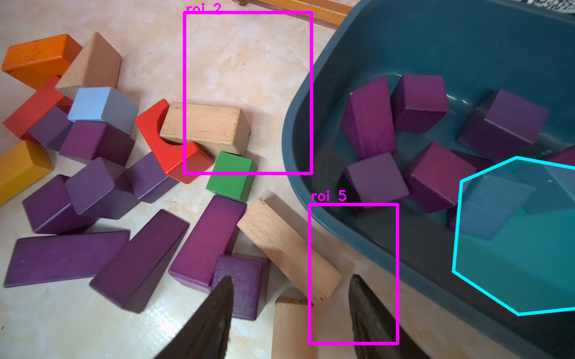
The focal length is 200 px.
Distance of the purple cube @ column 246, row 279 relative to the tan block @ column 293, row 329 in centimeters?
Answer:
About 4.1 cm.
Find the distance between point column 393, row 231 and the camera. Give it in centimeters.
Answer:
Roughly 14.6 cm from the viewpoint.
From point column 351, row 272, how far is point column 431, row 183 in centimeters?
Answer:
It comes to 7.6 cm.
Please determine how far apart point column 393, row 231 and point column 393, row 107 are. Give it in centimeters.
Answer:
Best guess: 9.1 cm.
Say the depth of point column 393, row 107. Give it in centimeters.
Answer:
Close to 16.3 cm.
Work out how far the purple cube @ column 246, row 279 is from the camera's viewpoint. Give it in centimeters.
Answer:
Roughly 11.9 cm from the viewpoint.
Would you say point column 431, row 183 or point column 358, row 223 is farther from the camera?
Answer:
I'd go with point column 358, row 223.
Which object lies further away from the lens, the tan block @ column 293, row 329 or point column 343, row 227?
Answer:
Farther: the tan block @ column 293, row 329
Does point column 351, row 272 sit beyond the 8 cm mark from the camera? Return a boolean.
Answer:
True
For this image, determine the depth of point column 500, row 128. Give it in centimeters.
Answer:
Point column 500, row 128 sits about 13.3 cm away.
